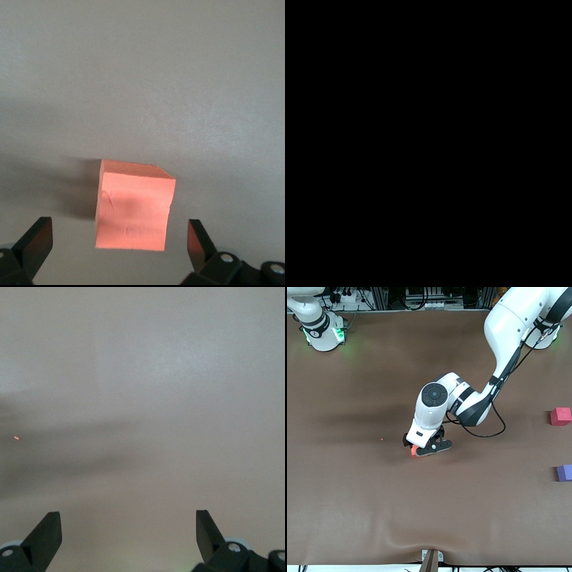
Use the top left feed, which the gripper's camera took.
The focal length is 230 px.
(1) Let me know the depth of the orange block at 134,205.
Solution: 17.9 cm
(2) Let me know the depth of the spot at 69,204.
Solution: 22.6 cm
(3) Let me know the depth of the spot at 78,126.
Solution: 22.0 cm
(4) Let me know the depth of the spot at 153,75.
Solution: 22.9 cm
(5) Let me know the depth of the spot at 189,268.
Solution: 25.9 cm
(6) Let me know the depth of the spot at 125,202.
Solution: 17.7 cm
